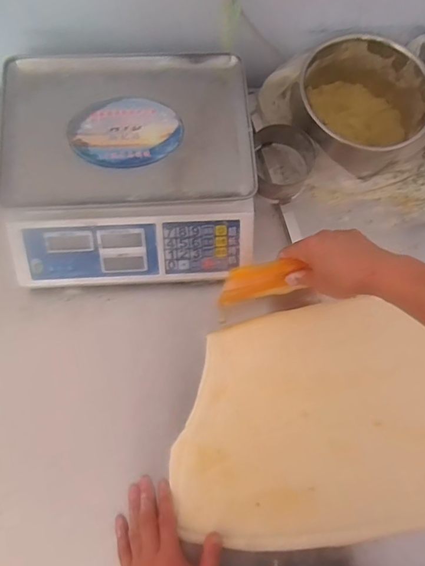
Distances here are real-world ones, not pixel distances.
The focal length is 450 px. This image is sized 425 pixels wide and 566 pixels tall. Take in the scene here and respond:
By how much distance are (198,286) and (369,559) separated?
451 millimetres

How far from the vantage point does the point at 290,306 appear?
25.99 inches

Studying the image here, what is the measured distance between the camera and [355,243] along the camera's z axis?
1.731ft

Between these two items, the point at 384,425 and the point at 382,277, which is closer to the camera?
the point at 382,277

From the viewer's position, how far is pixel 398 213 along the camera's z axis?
2.355ft

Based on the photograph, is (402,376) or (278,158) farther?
(278,158)

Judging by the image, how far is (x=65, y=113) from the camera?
614mm

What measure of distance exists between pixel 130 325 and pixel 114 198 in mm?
193

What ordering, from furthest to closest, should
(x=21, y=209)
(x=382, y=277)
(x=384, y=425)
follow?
1. (x=384, y=425)
2. (x=21, y=209)
3. (x=382, y=277)

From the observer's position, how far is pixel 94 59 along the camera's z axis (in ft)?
2.097

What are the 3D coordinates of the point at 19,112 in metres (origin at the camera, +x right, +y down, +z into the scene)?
(-0.262, -0.232, 0.603)

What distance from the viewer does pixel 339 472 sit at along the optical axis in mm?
603

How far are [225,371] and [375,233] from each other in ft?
1.074

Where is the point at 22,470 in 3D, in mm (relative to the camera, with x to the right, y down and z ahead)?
(-265, 261, 622)

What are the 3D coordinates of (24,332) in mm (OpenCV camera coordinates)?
(-276, 73, 654)

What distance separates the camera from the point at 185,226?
2.006 feet

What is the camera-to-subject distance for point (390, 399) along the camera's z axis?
0.638 metres

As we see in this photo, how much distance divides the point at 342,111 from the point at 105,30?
0.458 meters

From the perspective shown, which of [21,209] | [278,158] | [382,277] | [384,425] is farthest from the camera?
[278,158]

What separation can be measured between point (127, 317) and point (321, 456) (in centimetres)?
33.6

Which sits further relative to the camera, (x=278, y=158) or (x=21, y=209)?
(x=278, y=158)

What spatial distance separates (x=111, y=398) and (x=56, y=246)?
0.777 feet

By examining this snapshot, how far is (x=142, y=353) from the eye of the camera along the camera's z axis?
0.671 m
